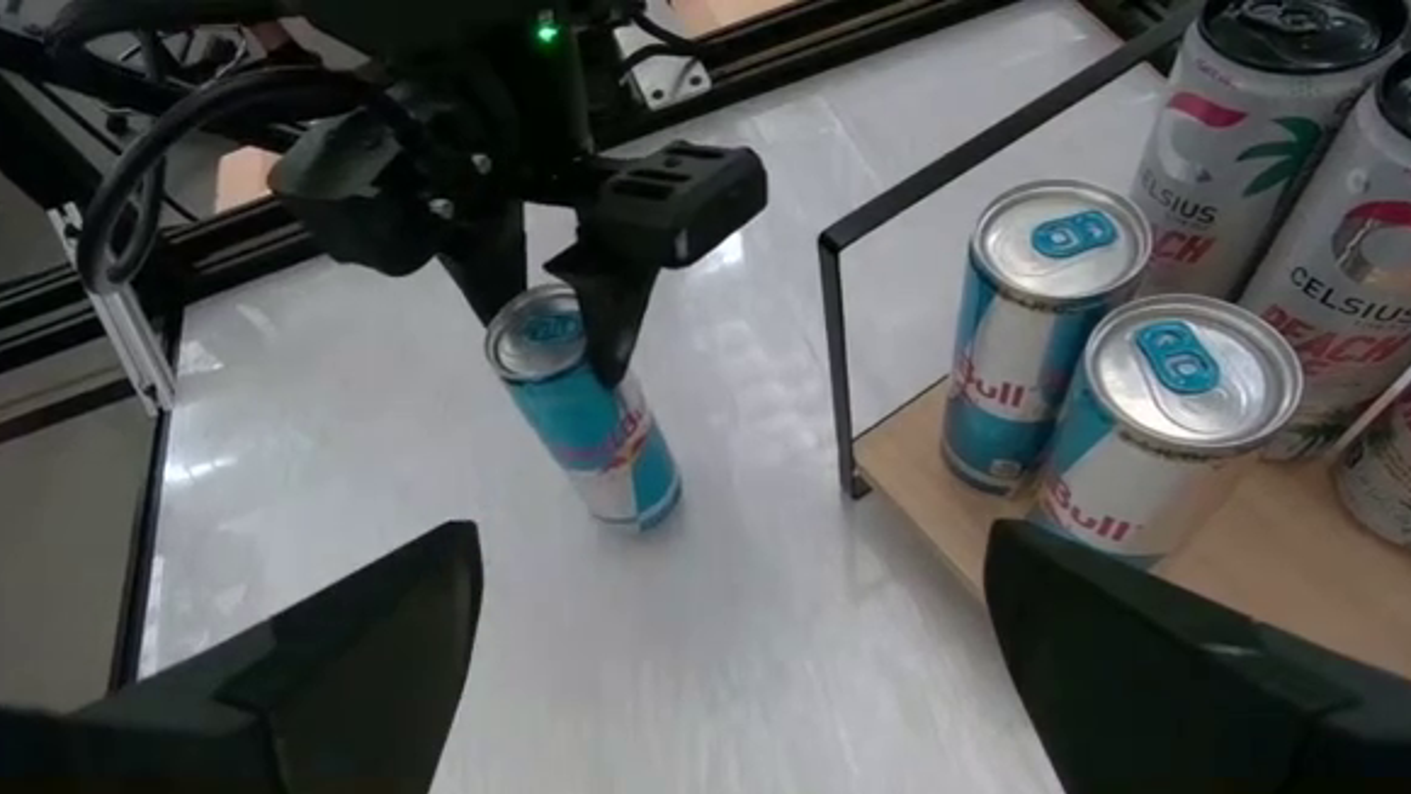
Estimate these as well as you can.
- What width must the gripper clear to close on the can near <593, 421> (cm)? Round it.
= 5
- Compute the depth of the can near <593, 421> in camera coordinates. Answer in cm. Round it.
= 34
